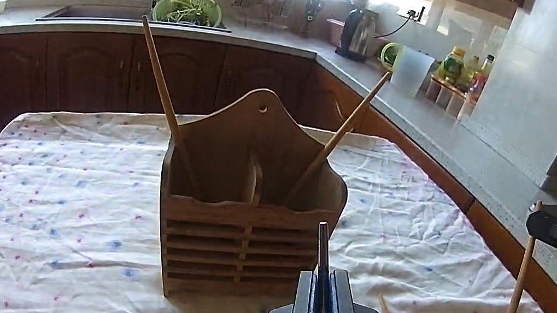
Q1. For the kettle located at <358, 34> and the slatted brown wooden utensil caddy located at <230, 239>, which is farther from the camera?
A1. The kettle.

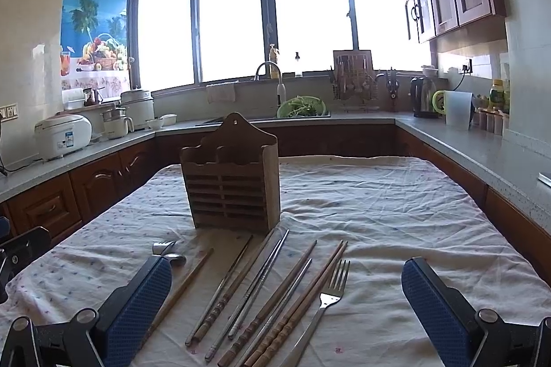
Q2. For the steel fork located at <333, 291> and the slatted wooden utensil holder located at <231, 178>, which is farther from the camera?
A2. The slatted wooden utensil holder.

